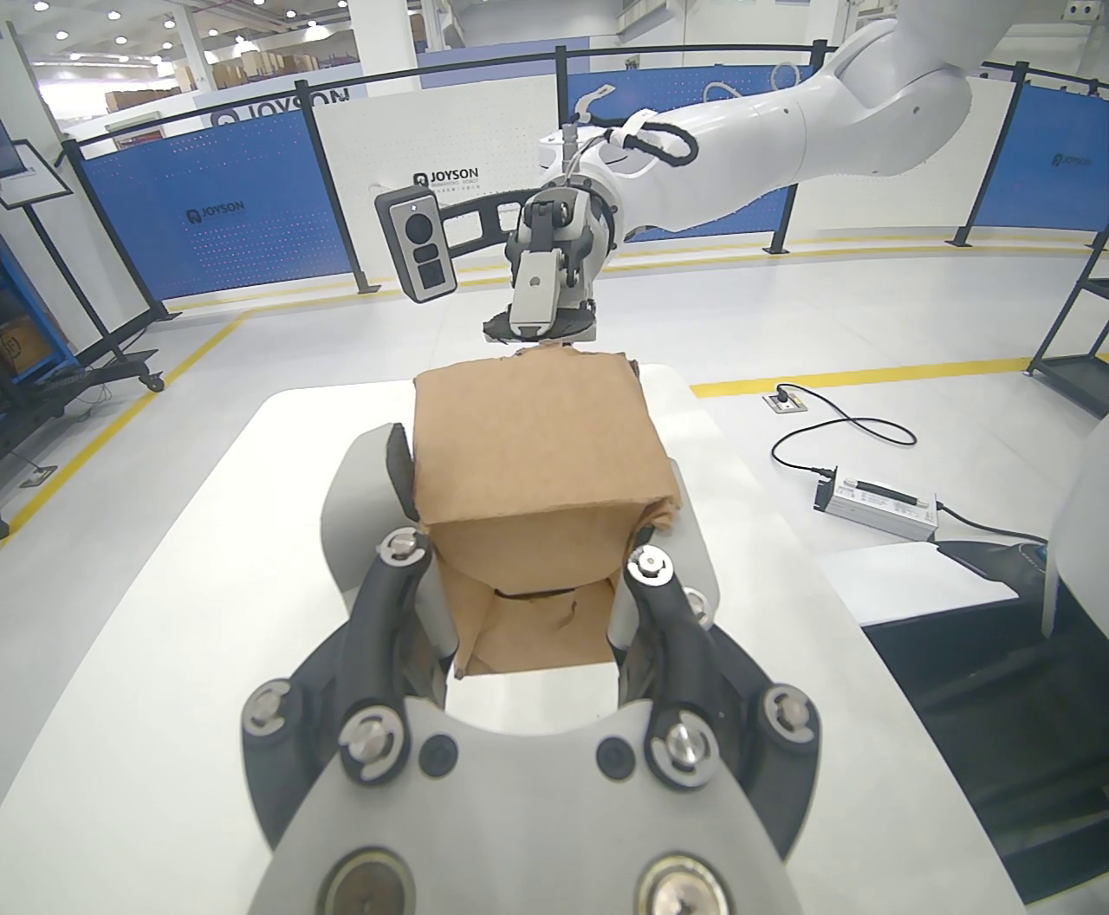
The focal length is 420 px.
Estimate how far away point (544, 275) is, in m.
0.21
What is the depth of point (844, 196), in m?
2.75
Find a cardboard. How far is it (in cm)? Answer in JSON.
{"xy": [541, 458], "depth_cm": 11.7}
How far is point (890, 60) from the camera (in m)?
0.27
